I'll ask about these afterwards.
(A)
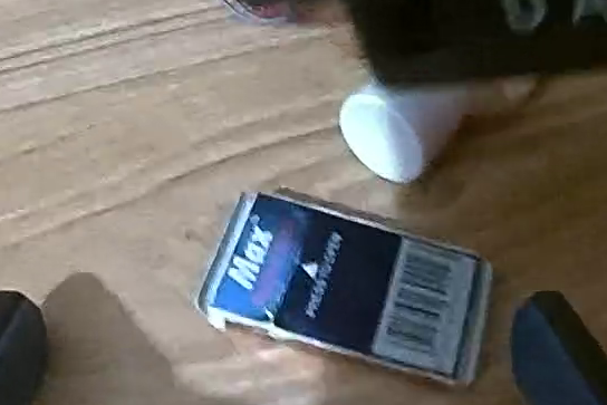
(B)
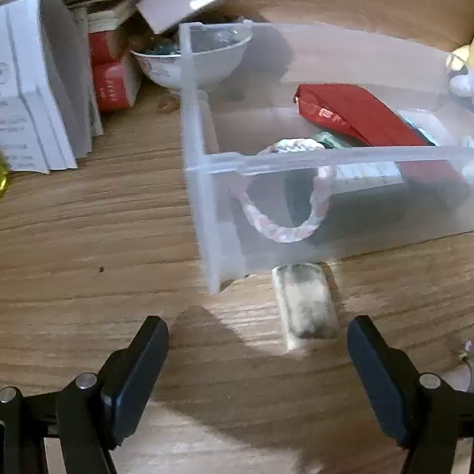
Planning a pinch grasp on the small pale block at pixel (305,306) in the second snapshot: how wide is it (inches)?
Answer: Close to 1.0 inches.
